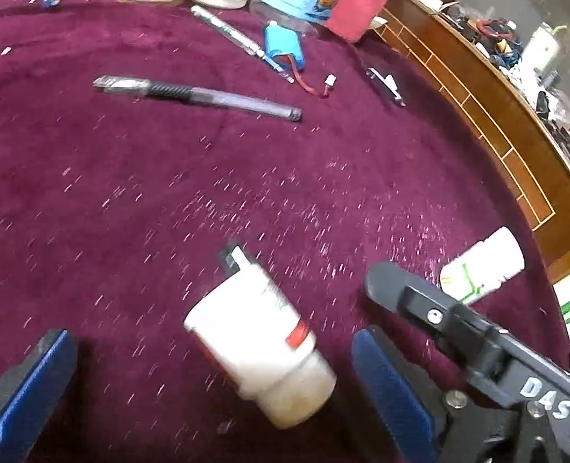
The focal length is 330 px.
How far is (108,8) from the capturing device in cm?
23.9

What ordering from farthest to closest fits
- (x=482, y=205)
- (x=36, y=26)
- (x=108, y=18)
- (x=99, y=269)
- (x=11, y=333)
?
(x=482, y=205), (x=108, y=18), (x=36, y=26), (x=99, y=269), (x=11, y=333)

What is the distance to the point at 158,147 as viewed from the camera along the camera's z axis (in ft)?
0.564

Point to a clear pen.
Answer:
[199, 96]

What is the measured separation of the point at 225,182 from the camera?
0.179 m

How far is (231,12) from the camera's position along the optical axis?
1.055 feet

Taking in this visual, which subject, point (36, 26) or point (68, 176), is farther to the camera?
point (36, 26)

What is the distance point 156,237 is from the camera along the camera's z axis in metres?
0.144

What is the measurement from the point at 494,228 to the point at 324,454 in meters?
0.261

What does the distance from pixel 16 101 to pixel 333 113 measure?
24.2 centimetres

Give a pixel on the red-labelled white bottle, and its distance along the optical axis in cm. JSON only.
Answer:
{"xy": [258, 343], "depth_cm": 10.7}

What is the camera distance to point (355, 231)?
204mm

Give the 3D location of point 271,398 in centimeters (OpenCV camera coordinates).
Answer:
(-0.3, 5.8, 10.6)

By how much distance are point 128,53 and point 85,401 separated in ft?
0.782

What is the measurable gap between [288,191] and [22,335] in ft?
0.516

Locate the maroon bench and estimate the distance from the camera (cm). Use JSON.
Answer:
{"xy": [70, 203], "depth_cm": 13.1}

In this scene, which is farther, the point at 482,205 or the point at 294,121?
the point at 482,205

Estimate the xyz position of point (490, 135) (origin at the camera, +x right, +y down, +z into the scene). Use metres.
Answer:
(0.587, -0.256, 0.769)

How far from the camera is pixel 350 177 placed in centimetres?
23.1

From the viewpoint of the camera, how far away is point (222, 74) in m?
0.238
